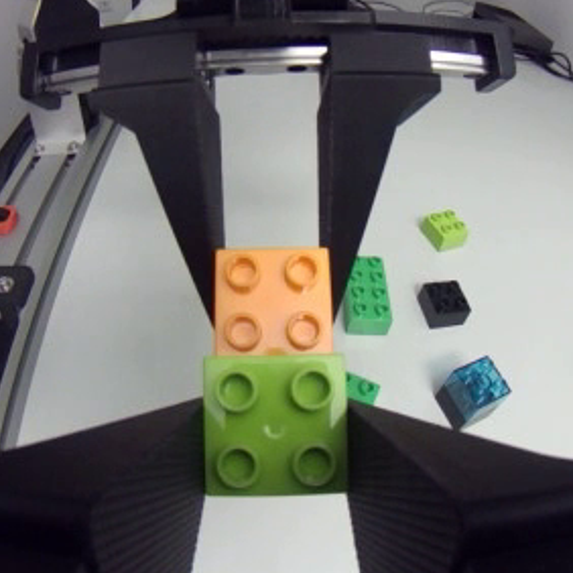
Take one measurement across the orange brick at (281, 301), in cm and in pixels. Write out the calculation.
Actual size ~ 3.0 cm
Endpoints: (216, 301), (330, 301)
Apparent size = 330 - 216 = 114 px
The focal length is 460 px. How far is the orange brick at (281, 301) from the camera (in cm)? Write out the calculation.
Depth = focal length * actual size / apparent size = 460 * 3.0 / 114 = 12.1 cm
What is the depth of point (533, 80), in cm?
75.5
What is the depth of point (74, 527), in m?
0.035
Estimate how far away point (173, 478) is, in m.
0.069
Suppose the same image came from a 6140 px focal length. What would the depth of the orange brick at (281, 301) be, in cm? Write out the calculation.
Depth = focal length * actual size / apparent size = 6140 * 3.0 / 114 = 161.6 cm
